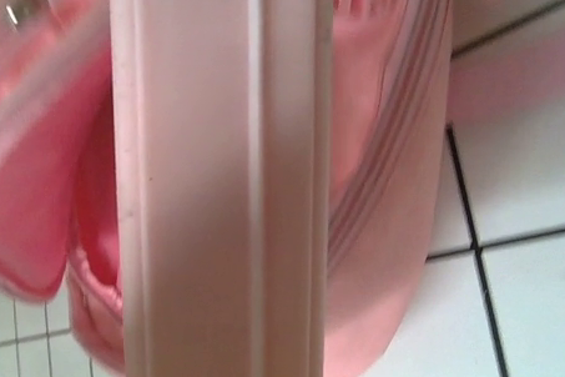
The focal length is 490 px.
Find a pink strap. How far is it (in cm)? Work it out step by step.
Location: (535, 73)
Edge pixels: (524, 45), (544, 102)
Apparent span = sqrt((544 - 524)**2 + (102 - 45)**2) = 60 px
Real span ~ 2.9 cm
Depth = focal length * real span / apparent span = 490 * 2.9 / 60 = 23.7 cm
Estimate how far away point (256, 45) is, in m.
0.06
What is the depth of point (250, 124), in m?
0.06
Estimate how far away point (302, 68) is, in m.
0.06
